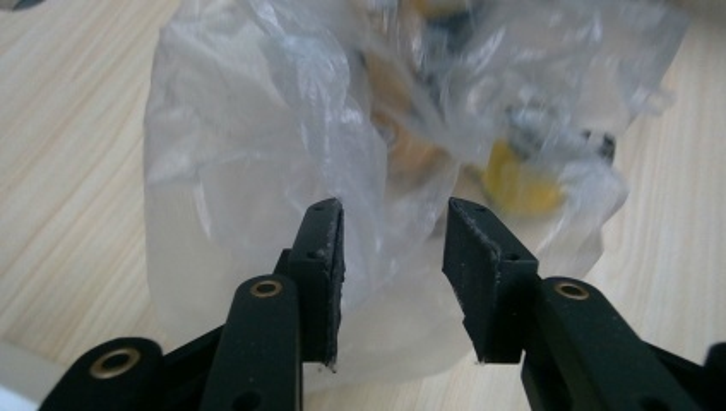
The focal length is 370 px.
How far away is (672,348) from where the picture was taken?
17.9cm

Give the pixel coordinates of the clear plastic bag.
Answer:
(259, 154)

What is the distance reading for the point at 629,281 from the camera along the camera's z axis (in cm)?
19.1

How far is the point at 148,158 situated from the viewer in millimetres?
220

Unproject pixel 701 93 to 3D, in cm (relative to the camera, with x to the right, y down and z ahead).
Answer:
(21.9, -7.3, 23.9)

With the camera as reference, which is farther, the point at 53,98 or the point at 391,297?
the point at 53,98

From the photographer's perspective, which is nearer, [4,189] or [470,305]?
[470,305]

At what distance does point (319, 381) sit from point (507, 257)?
0.13 meters

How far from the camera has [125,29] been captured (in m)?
0.27

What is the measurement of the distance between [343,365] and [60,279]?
0.16 m

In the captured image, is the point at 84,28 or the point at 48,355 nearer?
the point at 48,355

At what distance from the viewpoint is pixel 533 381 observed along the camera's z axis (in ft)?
0.23

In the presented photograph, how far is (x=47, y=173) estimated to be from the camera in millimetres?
221

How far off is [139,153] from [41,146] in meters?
0.06

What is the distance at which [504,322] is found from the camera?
7.6 cm

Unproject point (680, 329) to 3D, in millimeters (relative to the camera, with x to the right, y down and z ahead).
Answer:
(157, 61, 182)

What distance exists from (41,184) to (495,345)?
26.2 cm

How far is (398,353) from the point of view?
17.9 cm
